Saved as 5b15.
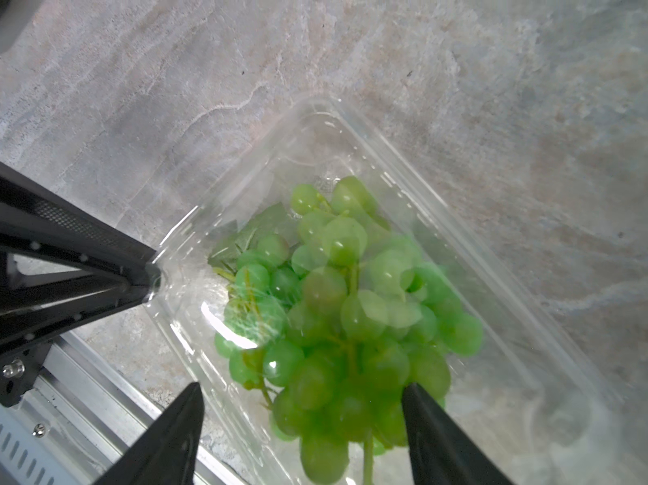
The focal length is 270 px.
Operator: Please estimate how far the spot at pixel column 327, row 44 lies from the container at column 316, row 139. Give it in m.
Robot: ~0.061 m
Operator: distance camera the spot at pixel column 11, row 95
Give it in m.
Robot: That's 0.231 m.
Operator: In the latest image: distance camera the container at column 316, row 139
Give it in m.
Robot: It's 0.187 m away.
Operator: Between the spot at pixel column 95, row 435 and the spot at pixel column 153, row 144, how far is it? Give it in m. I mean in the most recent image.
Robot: Roughly 0.220 m.
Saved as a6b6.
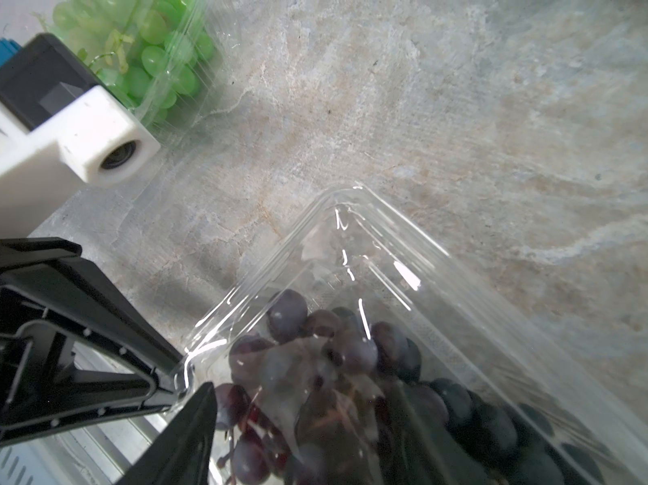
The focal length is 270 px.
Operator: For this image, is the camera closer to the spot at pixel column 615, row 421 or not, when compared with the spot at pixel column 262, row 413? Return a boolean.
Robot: false
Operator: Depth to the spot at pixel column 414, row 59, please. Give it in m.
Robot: 0.197 m, roughly.
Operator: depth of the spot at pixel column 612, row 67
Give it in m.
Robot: 0.170 m, roughly.
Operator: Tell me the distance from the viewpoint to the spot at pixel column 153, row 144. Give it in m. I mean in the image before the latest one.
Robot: Somewhere near 0.206 m.
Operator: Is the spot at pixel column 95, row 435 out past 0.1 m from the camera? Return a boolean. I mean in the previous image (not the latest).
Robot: true
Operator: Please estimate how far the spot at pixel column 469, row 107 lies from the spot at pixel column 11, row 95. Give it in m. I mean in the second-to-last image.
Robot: Close to 0.378 m.
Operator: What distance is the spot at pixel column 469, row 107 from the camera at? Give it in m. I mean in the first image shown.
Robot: Maybe 0.174 m.
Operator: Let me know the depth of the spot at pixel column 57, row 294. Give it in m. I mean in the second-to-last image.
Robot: Estimated at 0.109 m.
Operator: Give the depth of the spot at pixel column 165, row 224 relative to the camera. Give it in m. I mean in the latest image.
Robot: About 0.221 m from the camera.
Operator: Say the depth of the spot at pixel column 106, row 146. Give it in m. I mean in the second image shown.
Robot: The spot at pixel column 106, row 146 sits about 0.112 m away.
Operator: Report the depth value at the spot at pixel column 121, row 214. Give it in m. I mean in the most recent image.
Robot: I'd estimate 0.236 m.
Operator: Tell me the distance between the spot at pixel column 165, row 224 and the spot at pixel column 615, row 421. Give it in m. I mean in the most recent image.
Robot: Around 0.303 m.
